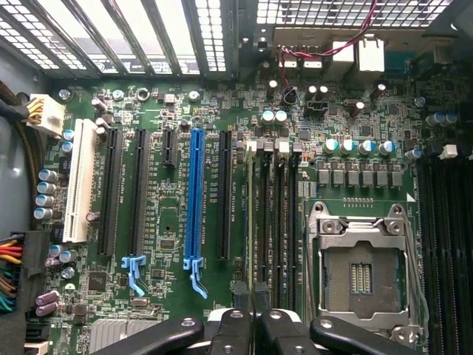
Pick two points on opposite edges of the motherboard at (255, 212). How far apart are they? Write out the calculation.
Actual span: about 27.0 cm
Opposite edges: (37, 214), (418, 212)
Span in pixels = sqrt((418 - 37)^2 + (214 - 212)^2) = 381 px
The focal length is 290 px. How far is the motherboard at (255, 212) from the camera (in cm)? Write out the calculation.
Depth = focal length * actual span / span in pixels = 290 * 27.0 / 381 = 20.6 cm
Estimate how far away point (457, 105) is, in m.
0.219
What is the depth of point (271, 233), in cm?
20.5
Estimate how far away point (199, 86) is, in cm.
22.3
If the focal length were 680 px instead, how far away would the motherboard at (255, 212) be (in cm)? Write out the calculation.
Depth = focal length * actual span / span in pixels = 680 * 27.0 / 381 = 48.2 cm
